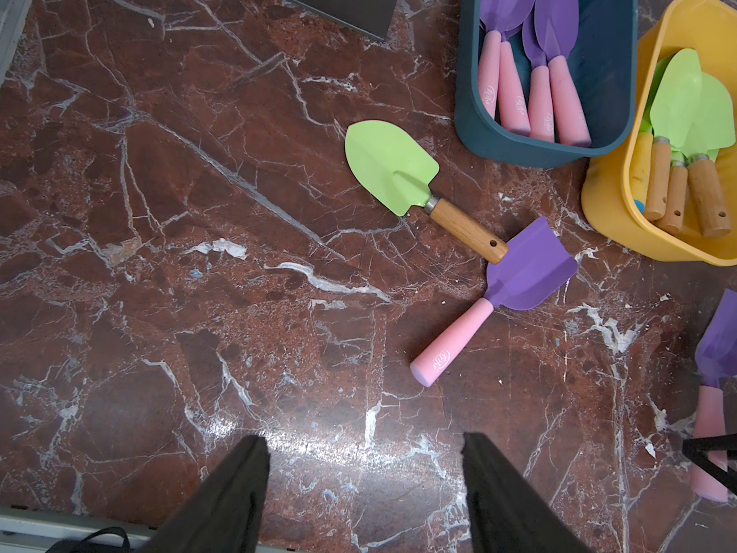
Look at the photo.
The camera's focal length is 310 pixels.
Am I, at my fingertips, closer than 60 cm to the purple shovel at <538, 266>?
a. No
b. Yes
b
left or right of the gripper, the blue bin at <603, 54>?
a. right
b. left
a
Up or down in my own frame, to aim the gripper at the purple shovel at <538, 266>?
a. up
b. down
b
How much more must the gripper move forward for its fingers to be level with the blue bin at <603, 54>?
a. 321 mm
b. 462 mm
a
